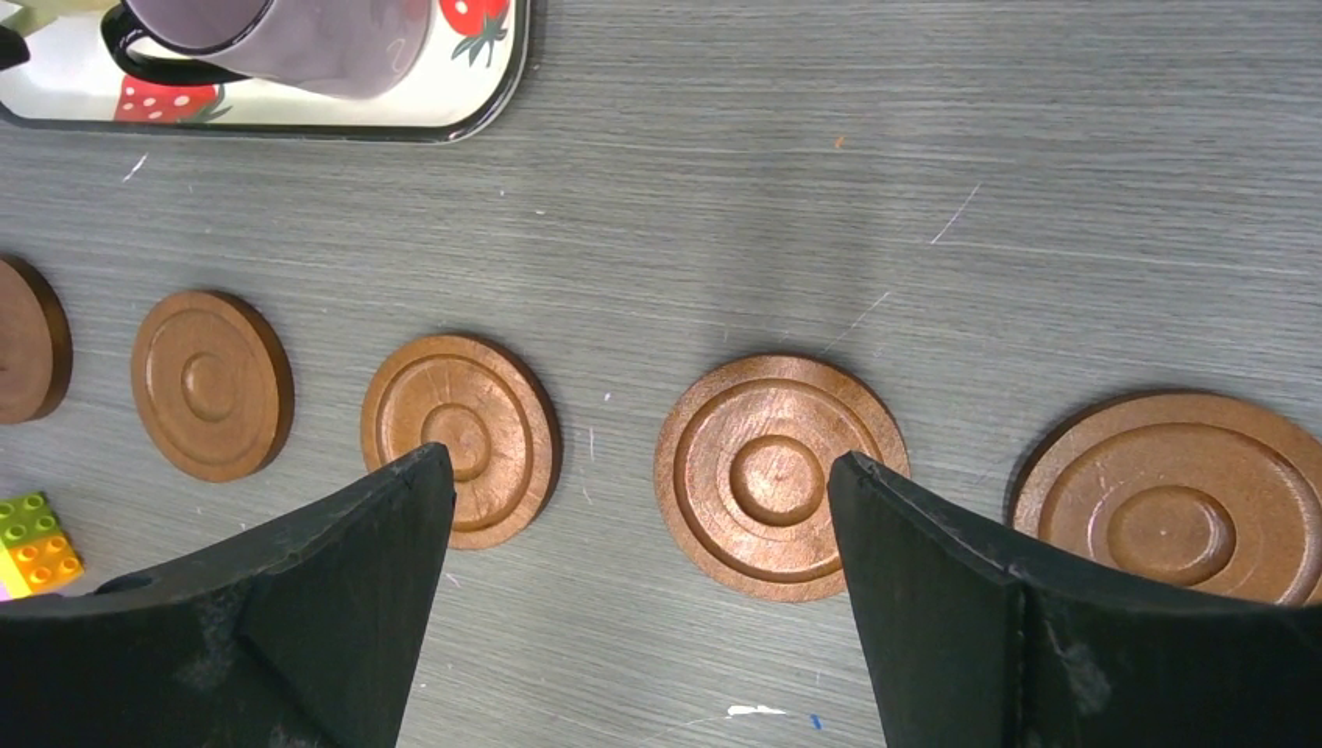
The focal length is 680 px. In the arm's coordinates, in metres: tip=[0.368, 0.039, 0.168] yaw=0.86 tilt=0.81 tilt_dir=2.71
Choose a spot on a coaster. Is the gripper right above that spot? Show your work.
Coaster: pixel (759, 429)
Going straight down, the gripper lands at: (740, 391)
Gap right in the image: about 0.009 m
Gap up in the image: about -0.016 m
Image right, in the arm's axes = (cos(yaw), sin(yaw)) = (cos(0.86), sin(0.86)) = (0.652, 0.758)
Image up, in the arm's axes = (-sin(yaw), cos(yaw)) = (-0.758, 0.652)
Move = gap right * image right + gap up * image up = 0.009 * (0.652, 0.758) + (-0.016) * (-0.758, 0.652) = (0.018, -0.004) m
Target = tip + move = (0.368, 0.039) + (0.018, -0.004) = (0.386, 0.035) m
Distance to move = sqrt(0.018^2 + (-0.004)^2) = 0.018 m
Lined up (within 0.02 m)? 0.018 < 0.02, so yes
